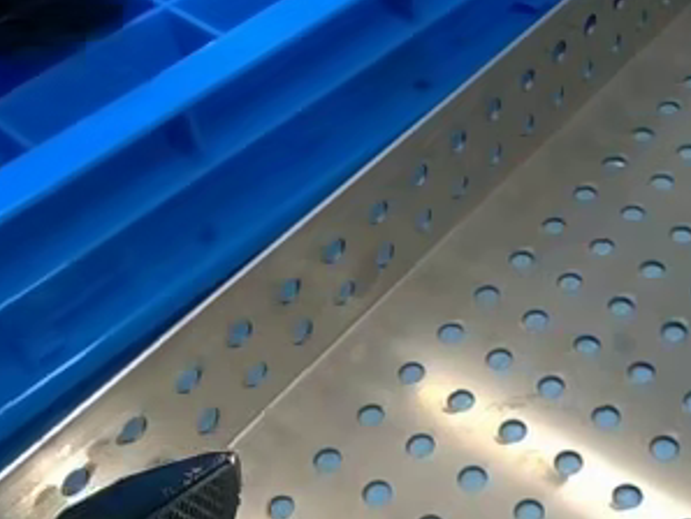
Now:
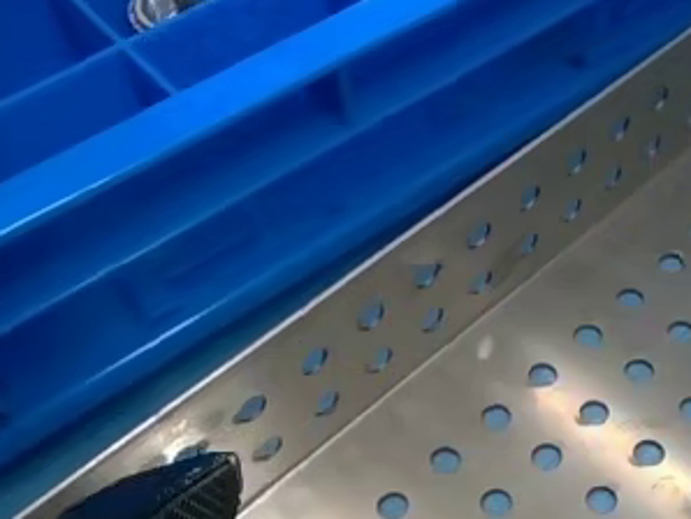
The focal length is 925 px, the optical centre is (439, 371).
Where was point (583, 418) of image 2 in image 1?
[451, 407]
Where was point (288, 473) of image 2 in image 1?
hidden
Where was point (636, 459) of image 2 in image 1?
[502, 438]
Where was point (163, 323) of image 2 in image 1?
[46, 363]
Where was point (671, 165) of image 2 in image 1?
[516, 171]
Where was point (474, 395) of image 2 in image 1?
[349, 398]
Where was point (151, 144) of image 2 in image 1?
[11, 195]
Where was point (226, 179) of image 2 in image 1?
[89, 222]
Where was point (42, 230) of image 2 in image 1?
out of view
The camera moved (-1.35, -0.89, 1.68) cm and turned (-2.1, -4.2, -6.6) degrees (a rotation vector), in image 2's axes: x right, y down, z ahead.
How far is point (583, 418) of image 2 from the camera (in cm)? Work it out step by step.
Same point in image 1: (451, 407)
Lens distortion: small
With the camera's turn undone = (451, 407) rotated by (2.1, 4.2, 6.6) degrees = (517, 378)
Disparity in x = 517 - 583 = -66 px
Pixels from centre = 517 - 439 = 78 px
Depth = (focal length · move right - pixels from centre · move ahead) / disparity = (925 · (-1.35) - 78 · 1.68) / (-66) = (-1248.75 - 131.04) / (-66) = -1379.79 / (-66) = 20.9 cm
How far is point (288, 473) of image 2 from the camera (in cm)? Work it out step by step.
Same point in image 1: hidden, so can't triangulate
Depth by eye ≈ 20.4 cm
